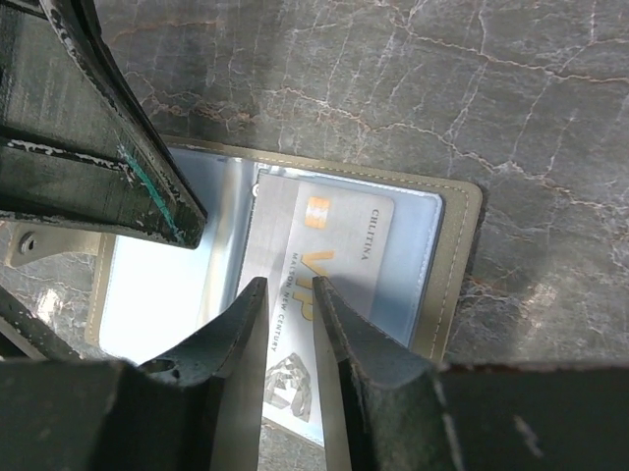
Q1. What's the as-the-crow-flies distance from point column 28, row 283 to the silver card at column 343, row 245 (m)? Answer in a sentence.
A1. The distance of point column 28, row 283 from the silver card at column 343, row 245 is about 0.181 m.

Q2. Which is the far one, point column 212, row 365 or point column 389, row 78? Answer in a sentence.
A2. Between point column 212, row 365 and point column 389, row 78, the object deeper in the scene is point column 389, row 78.

Q3. Depth of point column 223, row 357 from the viewer (m)? Answer in a sentence.
A3. From the lens, point column 223, row 357 is about 0.078 m away.

